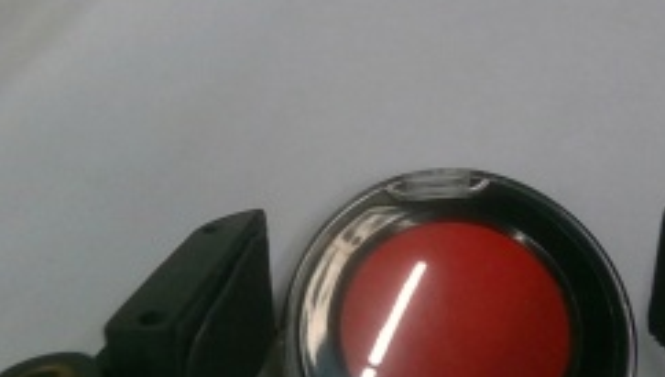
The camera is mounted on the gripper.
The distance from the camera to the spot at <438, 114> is 13.8 cm.
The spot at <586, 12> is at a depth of 15.3 cm.
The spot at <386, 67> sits 14.6 cm from the camera.
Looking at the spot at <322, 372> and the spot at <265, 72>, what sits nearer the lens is the spot at <322, 372>.
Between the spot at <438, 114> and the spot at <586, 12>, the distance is 5.4 cm.
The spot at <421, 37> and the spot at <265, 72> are 4.0 cm apart.
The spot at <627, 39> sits 14.8 cm from the camera.
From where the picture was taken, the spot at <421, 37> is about 15.0 cm away.
